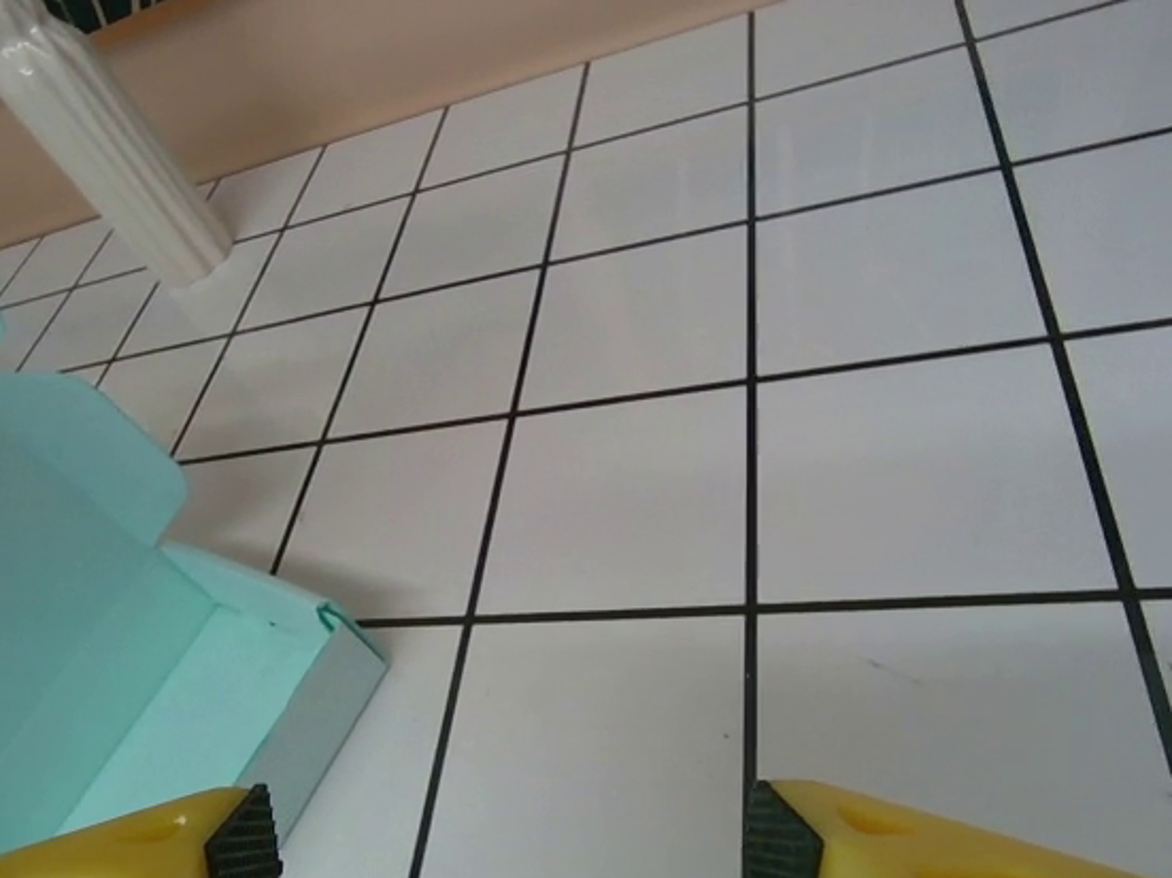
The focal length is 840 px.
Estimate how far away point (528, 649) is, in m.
0.29
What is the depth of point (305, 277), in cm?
50.4
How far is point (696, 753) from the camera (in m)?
0.25
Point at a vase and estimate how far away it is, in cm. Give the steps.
Pixel: (49, 75)
Endpoints: (55, 163), (130, 100)
Size in pixels = sqrt((130 - 55)**2 + (163 - 100)**2) = 98 px
Real size ~ 5.8 cm
Depth = focal length * real size / size in pixels = 840 * 5.8 / 98 = 49.7 cm
